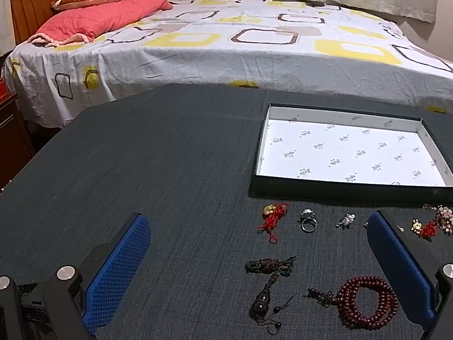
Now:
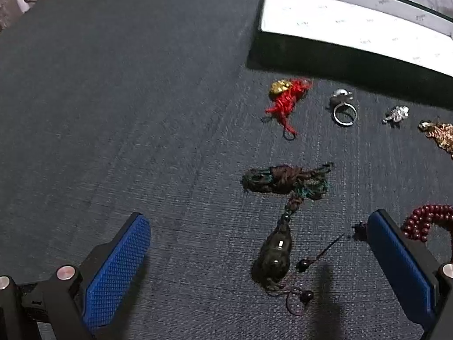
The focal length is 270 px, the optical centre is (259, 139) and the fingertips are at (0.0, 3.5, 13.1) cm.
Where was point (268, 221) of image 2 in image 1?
[258, 288]
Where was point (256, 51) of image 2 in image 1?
[254, 185]
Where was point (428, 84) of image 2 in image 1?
[377, 194]
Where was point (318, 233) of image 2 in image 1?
[286, 294]
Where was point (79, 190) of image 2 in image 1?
[150, 271]
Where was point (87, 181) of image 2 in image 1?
[155, 266]
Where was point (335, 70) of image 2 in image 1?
[306, 193]
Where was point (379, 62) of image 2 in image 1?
[338, 187]
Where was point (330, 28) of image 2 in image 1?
[310, 154]
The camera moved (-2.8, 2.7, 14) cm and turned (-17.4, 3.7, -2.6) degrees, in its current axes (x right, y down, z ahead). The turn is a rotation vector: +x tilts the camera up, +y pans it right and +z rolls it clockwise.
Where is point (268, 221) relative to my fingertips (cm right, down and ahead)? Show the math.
In image 1: (258, 288)
Lens distortion: significant, but it mostly cancels in the depth
Without the rotation = (258, 288) rotated by (17.4, -3.7, 2.6) degrees = (237, 194)
Disparity in x = 237 − 268 = -31 px
Pixels from centre = 237 − 259 = -22 px
Depth = (focal length × move right − pixels from centre × move ahead) / disparity = (270 × (-2.8) − (-22) × 14) / (-31) = (-756 − (-308)) / (-31) = -448 / (-31) = 14.5 cm
Right of the camera = (x − centre x) × depth / focal length = (268 − 259) × 14.5 / 270 = 0.5 cm
Down from the camera = (y − centre y) × depth / focal length = (221 − 139) × 14.5 / 270 = 4.4 cm
Offset = (right, down, depth) − fingertips = (0.5, 4.4, 14.5) − (0.0, 3.5, 13.1) = (0.5, 0.9, 1.4) cm
Would the fingertips close on that exact spot? maybe
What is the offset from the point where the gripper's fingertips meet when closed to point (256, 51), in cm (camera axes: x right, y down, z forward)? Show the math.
In image 1: (254, 185)
Lens distortion: too large to triangulate
Depth by eye ≈ 24.5 cm
Right of the camera ≈ -0.2 cm
Down from the camera ≈ -8.3 cm
Offset = (right, down, depth) − fingertips = (-0.2, -8.3, 24.5) − (0.0, 3.5, 13.1) = (-0.2, -11.8, 11.4) cm
Would the fingertips close on that exact spot? no
